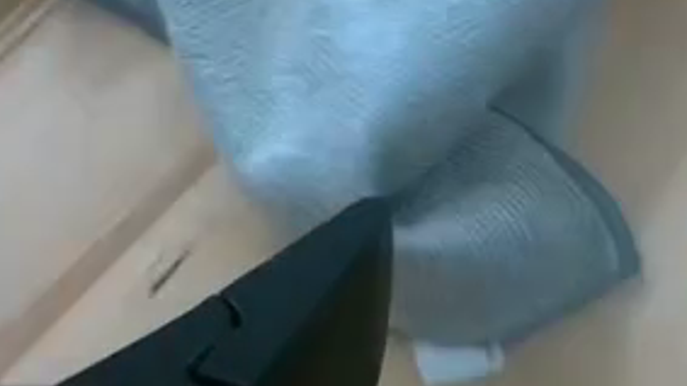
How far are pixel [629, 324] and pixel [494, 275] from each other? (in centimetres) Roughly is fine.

4 cm

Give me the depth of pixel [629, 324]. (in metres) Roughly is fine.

Approximately 0.19 m.

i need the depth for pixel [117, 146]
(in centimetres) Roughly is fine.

23 cm from the camera.

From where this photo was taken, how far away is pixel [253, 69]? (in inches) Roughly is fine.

The depth is 8 in.

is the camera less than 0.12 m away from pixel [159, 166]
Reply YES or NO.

NO

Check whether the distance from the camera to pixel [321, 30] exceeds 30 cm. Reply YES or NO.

NO

